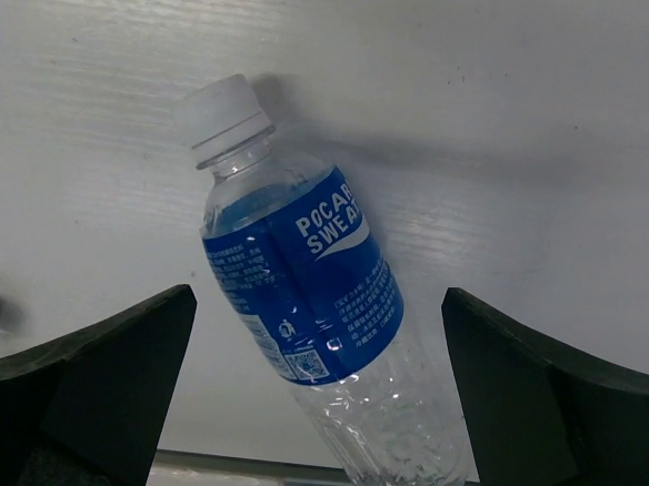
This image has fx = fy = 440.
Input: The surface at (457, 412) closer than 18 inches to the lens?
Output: Yep.
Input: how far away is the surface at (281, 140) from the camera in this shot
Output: Approximately 7.4 inches.
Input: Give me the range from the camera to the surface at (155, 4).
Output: Approximately 6.6 inches.
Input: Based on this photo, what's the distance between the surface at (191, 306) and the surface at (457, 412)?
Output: Approximately 7.2 inches.
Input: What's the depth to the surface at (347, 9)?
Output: Approximately 6.5 inches.
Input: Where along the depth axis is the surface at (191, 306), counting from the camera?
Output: Approximately 6.0 inches.
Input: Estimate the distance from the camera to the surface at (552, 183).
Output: Approximately 7.6 inches.
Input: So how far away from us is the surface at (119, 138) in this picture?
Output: Approximately 7.5 inches.
